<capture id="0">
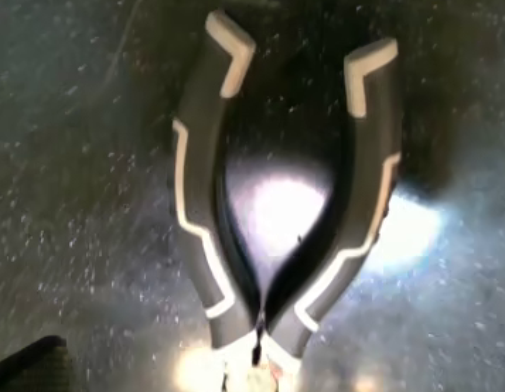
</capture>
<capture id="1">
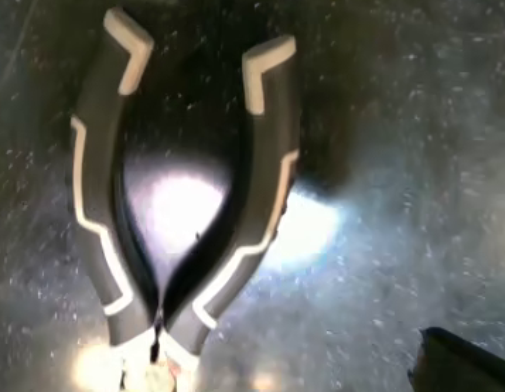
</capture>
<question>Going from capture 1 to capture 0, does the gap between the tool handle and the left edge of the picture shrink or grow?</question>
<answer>Grow</answer>
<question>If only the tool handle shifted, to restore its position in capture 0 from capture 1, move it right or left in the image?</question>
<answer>Right</answer>
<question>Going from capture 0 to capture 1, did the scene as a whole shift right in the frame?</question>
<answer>No</answer>
